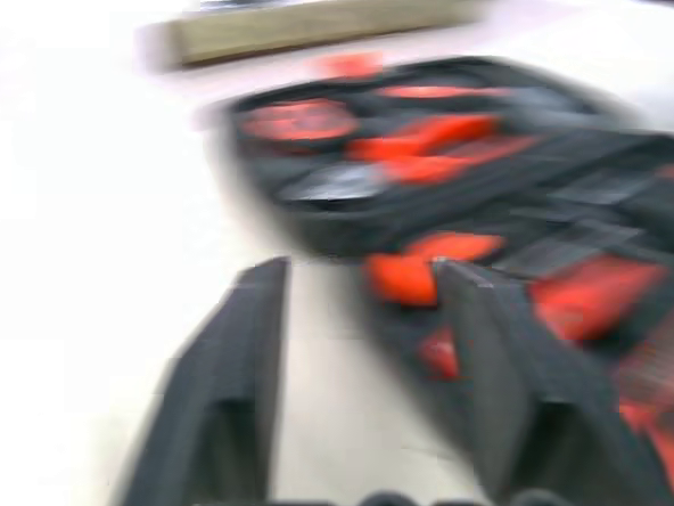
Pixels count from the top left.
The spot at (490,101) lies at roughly 31 centimeters from the camera.
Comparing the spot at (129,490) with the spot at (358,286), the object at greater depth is the spot at (358,286).
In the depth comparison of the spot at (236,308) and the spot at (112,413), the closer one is the spot at (236,308).
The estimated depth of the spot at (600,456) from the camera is 7 centimeters.
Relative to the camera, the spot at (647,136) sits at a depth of 28 centimeters.
